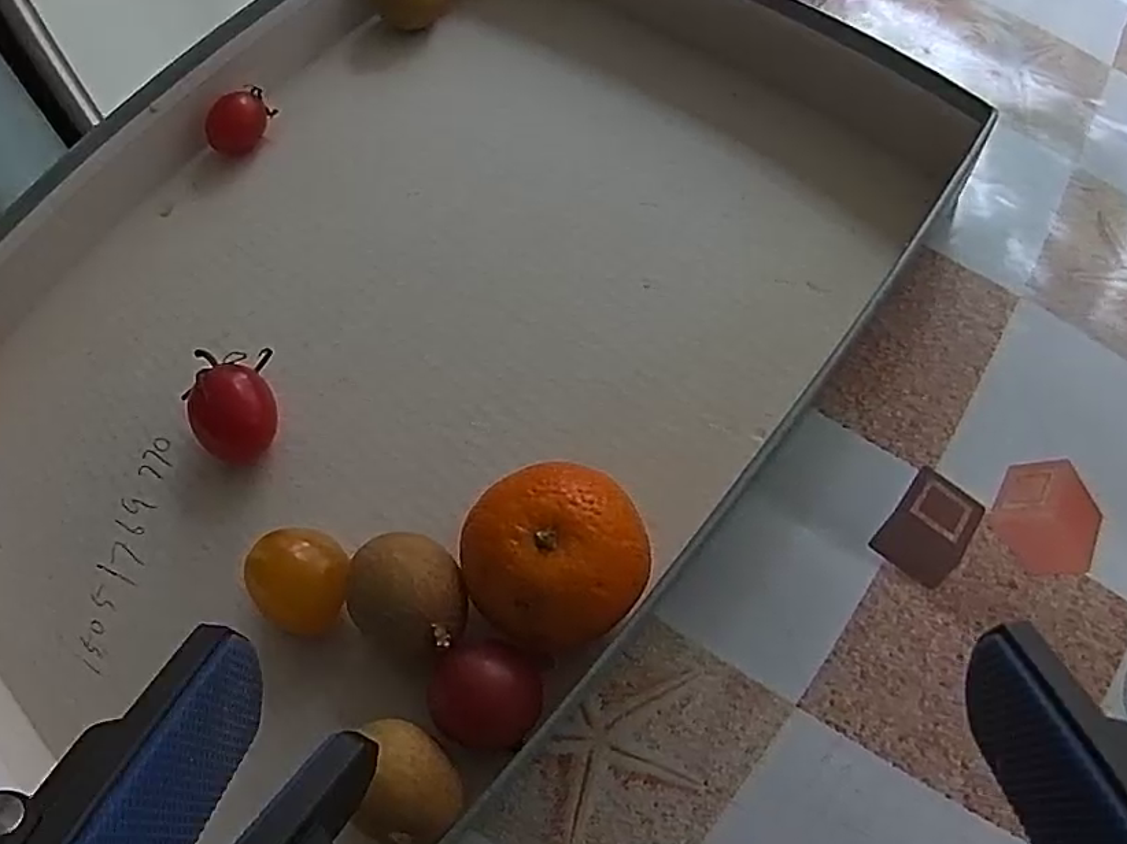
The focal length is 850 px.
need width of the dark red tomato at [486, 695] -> Approx. 2.2 centimeters
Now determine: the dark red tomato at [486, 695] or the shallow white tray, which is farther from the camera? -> The shallow white tray
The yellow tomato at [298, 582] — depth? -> Approx. 16.2 centimeters
